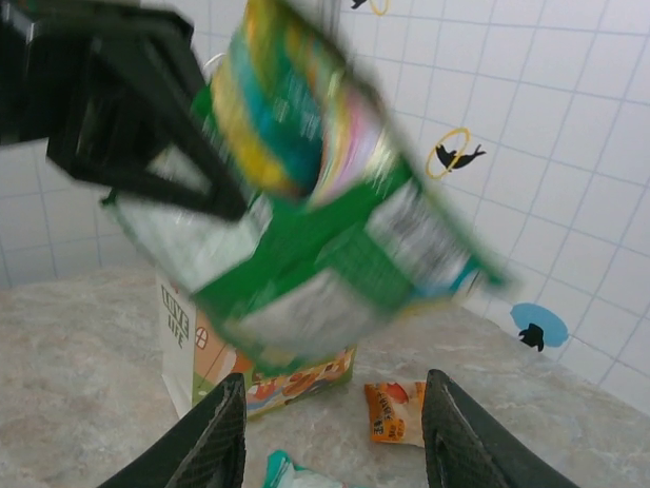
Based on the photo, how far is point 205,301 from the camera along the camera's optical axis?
0.189 m

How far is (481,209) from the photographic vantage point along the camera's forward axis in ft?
2.247

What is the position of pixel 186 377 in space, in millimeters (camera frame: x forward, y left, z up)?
(401, 135, -130)

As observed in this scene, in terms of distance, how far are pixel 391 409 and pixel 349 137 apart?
408 millimetres

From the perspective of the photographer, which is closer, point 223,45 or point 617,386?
point 617,386

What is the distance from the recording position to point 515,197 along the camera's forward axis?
2.094 ft

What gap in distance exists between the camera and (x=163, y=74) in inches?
6.27

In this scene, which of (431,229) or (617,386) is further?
(617,386)

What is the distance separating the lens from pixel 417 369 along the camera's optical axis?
0.562 meters

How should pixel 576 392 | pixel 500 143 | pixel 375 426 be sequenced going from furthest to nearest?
pixel 500 143, pixel 576 392, pixel 375 426

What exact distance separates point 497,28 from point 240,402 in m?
0.685

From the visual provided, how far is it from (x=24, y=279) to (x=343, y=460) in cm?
59.7

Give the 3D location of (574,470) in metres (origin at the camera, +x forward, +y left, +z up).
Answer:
(0.447, -0.275, -0.249)

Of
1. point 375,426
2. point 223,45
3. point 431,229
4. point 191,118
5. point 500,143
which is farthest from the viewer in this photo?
point 223,45

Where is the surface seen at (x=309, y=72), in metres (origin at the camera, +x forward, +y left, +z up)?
(0.126, 0.005, 0.053)

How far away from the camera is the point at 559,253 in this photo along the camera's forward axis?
23.80 inches

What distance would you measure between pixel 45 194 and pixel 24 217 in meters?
0.047

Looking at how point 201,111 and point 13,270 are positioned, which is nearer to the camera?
point 201,111

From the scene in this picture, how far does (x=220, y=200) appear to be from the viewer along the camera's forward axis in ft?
0.556

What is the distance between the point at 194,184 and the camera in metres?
0.175

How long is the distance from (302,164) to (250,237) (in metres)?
0.044

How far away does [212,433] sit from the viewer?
0.225 ft

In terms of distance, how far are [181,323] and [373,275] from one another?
0.302 m
